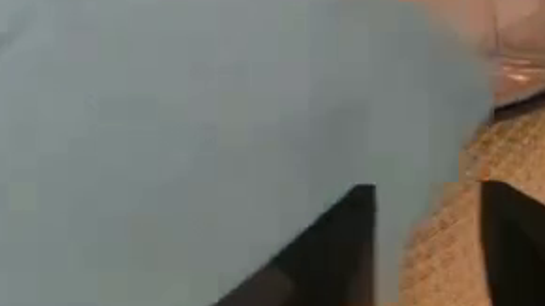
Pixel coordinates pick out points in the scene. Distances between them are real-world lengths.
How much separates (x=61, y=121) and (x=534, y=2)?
0.146 metres

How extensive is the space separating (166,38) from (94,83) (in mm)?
24

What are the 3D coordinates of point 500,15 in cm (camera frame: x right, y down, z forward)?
(7.1, -4.3, 17.8)

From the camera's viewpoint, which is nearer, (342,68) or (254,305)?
(254,305)

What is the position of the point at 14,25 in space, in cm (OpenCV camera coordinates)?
(-7.2, -3.6, 18.2)

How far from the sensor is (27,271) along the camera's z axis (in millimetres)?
178

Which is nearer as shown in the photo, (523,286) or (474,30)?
(523,286)

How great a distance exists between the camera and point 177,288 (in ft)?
0.583

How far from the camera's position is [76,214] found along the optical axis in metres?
0.181

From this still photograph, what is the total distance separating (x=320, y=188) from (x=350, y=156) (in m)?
0.012

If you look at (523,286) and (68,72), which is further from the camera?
(68,72)

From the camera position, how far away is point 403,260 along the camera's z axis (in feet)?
0.570

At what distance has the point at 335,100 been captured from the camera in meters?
0.175

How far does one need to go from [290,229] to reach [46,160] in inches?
2.78

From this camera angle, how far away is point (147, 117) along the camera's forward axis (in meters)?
0.183

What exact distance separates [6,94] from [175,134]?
4.7 cm

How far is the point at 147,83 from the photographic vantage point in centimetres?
18.3

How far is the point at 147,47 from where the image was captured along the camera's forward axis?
182 millimetres

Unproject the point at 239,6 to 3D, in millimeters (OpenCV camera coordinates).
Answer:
(-9, -43, 178)

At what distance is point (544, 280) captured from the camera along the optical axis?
7.2 cm

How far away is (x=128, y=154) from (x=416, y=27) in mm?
91
